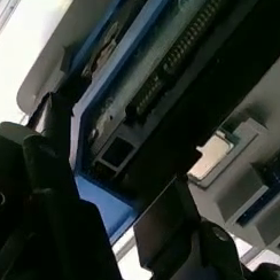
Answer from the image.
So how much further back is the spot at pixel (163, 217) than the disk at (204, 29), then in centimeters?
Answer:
Roughly 2.2 cm farther from the camera.
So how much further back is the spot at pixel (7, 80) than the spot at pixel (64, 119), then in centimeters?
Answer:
Roughly 13.1 cm farther from the camera.
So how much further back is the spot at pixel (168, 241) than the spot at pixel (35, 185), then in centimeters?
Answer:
Roughly 2.9 cm farther from the camera.
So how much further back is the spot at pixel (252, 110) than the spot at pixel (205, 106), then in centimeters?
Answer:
Roughly 16.5 cm farther from the camera.
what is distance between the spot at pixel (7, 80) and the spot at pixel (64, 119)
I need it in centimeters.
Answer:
Looks like 14.6 cm.
